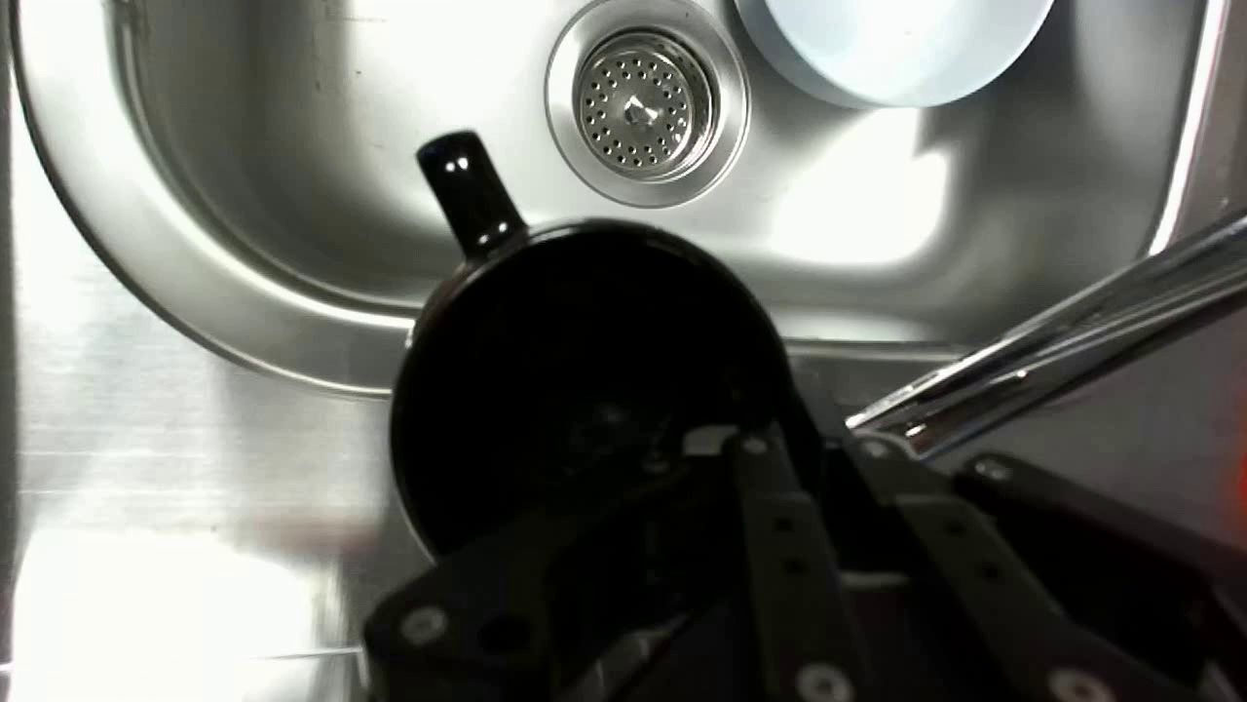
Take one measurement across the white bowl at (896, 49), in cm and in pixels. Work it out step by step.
Actual size ~ 13.6 cm
Opposite edges: (762, 54), (1020, 54)
Size in pixels = 1020 - 762 = 258 px
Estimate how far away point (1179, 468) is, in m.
0.437
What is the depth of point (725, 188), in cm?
43.8
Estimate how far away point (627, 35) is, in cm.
41.1
